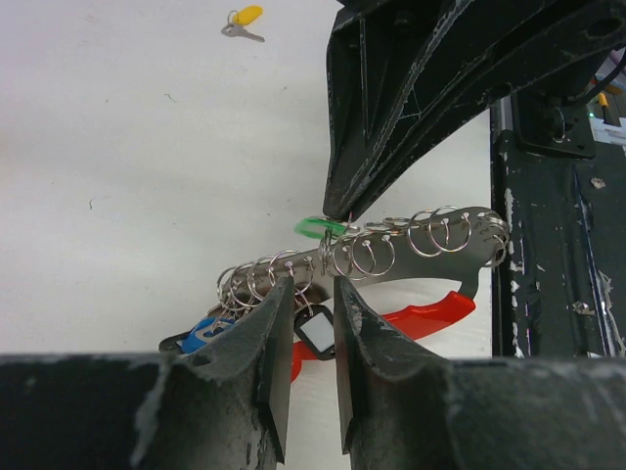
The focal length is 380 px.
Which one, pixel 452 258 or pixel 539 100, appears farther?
pixel 539 100

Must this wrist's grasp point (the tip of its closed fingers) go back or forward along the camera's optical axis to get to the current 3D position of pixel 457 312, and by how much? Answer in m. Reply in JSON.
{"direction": "forward", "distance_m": 0.056}

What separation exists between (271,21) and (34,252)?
360 millimetres

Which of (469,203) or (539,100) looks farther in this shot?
(539,100)

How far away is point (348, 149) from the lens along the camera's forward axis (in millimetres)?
161

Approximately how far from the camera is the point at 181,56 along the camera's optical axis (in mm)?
406

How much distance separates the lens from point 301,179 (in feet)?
1.040

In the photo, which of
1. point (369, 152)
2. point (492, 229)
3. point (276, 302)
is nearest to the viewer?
point (276, 302)

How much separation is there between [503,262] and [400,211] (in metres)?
0.085

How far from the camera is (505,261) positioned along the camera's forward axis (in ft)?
0.930

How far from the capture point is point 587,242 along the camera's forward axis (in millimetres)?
293

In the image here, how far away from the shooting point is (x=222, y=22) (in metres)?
0.449

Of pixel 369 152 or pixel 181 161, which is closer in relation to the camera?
pixel 369 152

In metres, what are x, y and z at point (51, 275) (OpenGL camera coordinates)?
(-0.181, -0.028, -0.256)

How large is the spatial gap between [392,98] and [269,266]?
9.2 cm

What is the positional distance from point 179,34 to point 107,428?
0.487m

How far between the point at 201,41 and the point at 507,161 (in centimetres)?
34.6

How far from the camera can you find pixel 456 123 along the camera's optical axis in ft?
0.453

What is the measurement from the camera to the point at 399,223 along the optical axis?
182 millimetres

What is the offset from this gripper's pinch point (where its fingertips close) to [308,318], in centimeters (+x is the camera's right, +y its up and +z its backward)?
(-0.3, -2.2, -3.5)

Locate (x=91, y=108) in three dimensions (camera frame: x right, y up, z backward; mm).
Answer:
(-212, 117, -352)

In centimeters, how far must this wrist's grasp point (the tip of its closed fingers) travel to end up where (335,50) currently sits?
9.8

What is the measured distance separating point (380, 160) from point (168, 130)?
260 mm

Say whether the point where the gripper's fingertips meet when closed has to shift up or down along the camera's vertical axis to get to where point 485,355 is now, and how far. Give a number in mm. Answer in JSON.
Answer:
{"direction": "down", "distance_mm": 59}

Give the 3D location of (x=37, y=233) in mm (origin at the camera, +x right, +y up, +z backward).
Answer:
(-204, 0, -274)

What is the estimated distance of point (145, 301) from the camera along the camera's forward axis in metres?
0.250

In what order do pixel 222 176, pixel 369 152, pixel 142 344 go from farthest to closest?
pixel 222 176 > pixel 142 344 > pixel 369 152
